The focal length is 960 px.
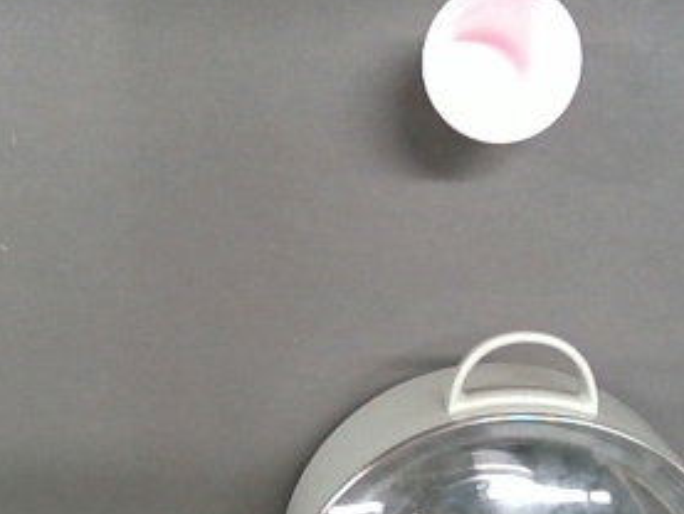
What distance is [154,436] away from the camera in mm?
575

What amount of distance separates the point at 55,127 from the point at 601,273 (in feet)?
1.08

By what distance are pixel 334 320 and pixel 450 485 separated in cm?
12.0

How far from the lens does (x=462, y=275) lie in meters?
0.57

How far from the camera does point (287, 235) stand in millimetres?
568

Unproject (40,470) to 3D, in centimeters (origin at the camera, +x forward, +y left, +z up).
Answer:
(57.6, 18.7, -13.2)

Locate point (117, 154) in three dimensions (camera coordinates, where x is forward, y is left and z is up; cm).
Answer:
(56.4, 13.1, 5.8)

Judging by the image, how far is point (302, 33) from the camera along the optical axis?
0.56 meters

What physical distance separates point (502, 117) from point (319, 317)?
0.15 metres

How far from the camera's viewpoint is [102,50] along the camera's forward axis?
56.0 centimetres

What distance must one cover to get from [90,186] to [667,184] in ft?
1.10

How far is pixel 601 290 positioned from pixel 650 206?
5.6 cm

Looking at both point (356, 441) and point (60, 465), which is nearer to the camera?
point (356, 441)

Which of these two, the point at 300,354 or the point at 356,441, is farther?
the point at 300,354

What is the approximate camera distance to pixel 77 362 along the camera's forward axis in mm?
571

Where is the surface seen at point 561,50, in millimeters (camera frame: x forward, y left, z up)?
(498, -109, 101)

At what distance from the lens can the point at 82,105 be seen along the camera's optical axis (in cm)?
56.2

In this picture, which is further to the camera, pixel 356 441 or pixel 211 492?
pixel 211 492

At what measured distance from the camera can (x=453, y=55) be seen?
21.91 inches

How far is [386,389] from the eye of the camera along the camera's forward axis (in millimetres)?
574

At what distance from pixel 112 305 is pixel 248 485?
0.450 ft
